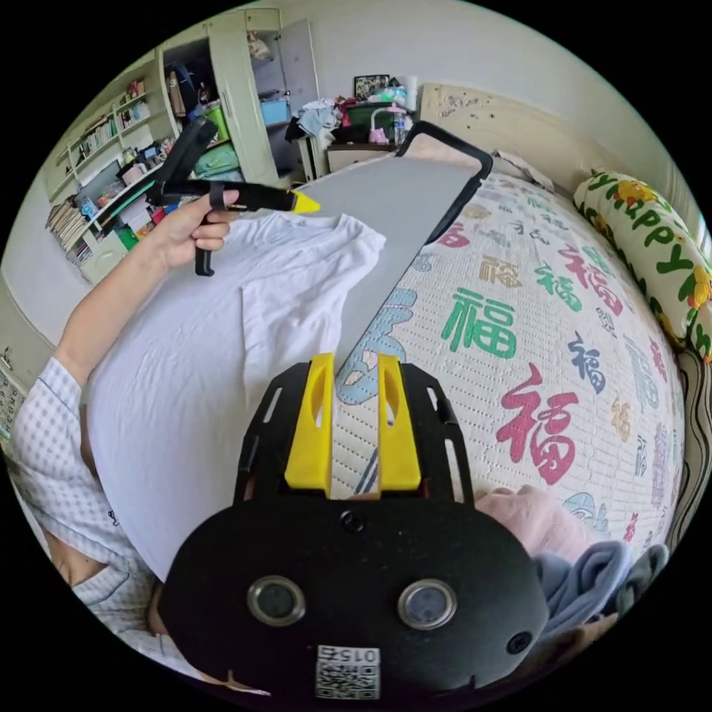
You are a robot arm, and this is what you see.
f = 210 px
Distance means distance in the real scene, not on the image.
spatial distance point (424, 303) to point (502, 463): 216 millimeters
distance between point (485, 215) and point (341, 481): 672 millimeters
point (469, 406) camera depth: 200 millimeters
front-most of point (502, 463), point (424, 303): Point (502, 463)
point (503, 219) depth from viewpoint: 417 millimeters
